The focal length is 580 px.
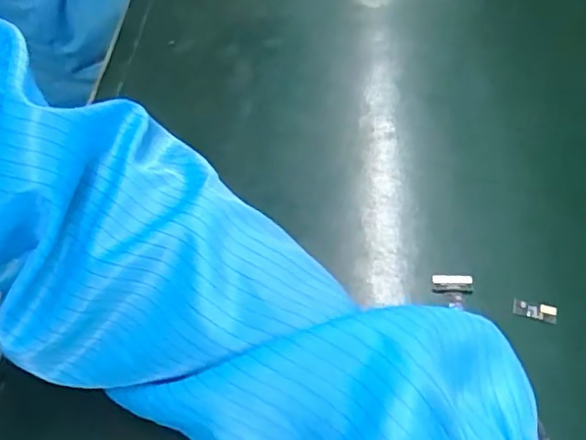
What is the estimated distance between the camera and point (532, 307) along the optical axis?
27.9 centimetres

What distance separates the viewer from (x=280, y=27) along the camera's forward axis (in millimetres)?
411

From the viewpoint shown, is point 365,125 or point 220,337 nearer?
point 220,337

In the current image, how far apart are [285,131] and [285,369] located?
204 mm

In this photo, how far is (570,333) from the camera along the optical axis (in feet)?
0.895

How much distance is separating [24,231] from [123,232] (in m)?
0.041

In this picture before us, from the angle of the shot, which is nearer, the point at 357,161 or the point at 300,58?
the point at 357,161

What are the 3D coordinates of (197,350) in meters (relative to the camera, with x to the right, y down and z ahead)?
(-0.033, 0.045, 0.209)

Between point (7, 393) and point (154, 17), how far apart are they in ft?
0.904

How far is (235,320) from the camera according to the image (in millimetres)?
206

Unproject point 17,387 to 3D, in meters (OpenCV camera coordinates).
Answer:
(-0.127, 0.077, 0.284)

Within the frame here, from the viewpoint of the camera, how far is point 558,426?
0.251 meters

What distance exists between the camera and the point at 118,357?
0.235 metres

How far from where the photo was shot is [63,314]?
0.750ft

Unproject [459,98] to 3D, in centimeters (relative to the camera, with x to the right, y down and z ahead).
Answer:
(10.6, -7.7, 35.8)

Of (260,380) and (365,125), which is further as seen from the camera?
(365,125)

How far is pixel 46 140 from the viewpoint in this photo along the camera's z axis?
21.6cm

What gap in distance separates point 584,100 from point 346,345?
26.1 centimetres

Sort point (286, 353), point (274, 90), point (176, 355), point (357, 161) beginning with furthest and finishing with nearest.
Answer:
point (274, 90) → point (357, 161) → point (176, 355) → point (286, 353)

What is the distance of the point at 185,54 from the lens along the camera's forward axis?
0.408 metres

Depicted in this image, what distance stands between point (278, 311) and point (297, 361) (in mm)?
23

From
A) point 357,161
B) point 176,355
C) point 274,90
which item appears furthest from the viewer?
point 274,90

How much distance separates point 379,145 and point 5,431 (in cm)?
23.6
